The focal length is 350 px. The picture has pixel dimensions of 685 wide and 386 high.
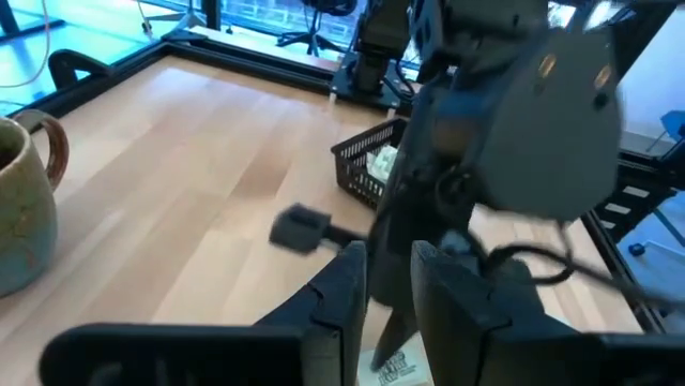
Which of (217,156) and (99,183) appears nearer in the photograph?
(99,183)

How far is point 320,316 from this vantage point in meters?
0.061

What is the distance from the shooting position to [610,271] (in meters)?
0.428

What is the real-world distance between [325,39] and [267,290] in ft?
9.953

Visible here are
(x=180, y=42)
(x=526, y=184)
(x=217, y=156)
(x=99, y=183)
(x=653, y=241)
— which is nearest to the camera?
(x=526, y=184)

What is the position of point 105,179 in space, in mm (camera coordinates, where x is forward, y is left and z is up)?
(370, 259, 18)

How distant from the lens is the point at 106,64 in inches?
19.74

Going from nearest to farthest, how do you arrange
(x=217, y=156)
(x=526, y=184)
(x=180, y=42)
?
(x=526, y=184)
(x=217, y=156)
(x=180, y=42)

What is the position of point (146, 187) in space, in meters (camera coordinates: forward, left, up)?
(0.375, 0.217, 0.010)

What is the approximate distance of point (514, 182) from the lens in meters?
0.139

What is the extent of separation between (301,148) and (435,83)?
0.303 m

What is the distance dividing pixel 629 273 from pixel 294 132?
18.65 inches

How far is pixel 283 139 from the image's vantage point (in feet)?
1.639

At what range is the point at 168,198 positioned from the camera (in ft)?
1.211

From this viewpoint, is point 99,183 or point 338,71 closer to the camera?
point 99,183

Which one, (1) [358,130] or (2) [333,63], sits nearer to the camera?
(1) [358,130]

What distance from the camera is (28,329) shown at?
246mm

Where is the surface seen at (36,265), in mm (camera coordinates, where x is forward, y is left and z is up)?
(257, 232, -52)

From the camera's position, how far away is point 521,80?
133mm

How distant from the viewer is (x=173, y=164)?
411 mm

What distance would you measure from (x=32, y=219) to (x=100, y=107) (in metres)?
0.296

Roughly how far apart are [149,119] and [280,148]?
0.183 m

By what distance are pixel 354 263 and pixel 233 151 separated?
40.5 cm
